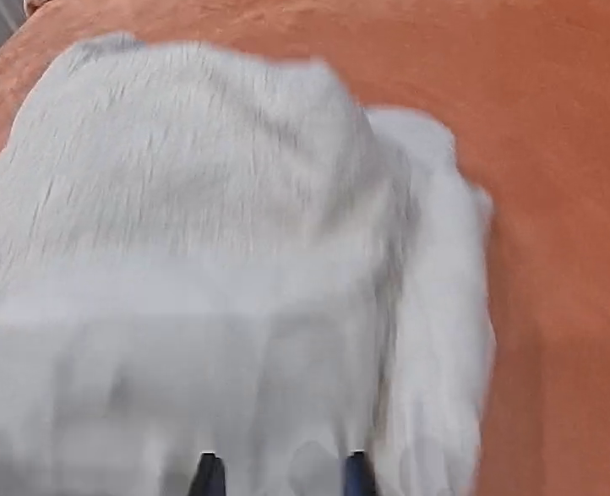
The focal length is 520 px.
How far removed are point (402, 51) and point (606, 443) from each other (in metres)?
0.357

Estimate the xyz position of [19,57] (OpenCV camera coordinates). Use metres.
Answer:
(-0.450, -0.328, 0.712)

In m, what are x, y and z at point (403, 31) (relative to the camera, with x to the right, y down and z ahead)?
(0.093, -0.209, 0.461)

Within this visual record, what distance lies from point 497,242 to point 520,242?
0.047 ft

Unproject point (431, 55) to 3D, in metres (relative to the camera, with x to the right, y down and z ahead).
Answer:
(0.109, -0.171, 0.424)

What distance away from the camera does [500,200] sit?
30.5cm

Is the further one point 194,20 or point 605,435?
point 194,20

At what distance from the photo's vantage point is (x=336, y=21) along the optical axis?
50.1 cm

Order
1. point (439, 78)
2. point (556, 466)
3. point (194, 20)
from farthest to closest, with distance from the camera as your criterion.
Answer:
point (194, 20) → point (439, 78) → point (556, 466)

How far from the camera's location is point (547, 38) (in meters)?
0.417

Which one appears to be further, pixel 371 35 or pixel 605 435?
pixel 371 35

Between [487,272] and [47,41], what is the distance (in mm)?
749

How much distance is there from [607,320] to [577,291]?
0.023 metres

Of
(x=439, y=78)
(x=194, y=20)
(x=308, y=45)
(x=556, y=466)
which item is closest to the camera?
(x=556, y=466)

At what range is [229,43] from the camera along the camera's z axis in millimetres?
518

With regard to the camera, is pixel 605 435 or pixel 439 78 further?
pixel 439 78

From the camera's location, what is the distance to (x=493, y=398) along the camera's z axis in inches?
9.11

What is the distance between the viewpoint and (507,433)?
0.220 meters

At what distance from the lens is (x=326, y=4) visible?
533 millimetres

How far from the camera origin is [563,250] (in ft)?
0.894

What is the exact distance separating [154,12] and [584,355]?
26.08 inches

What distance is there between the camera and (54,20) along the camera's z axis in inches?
30.61

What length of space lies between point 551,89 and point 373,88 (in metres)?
0.143
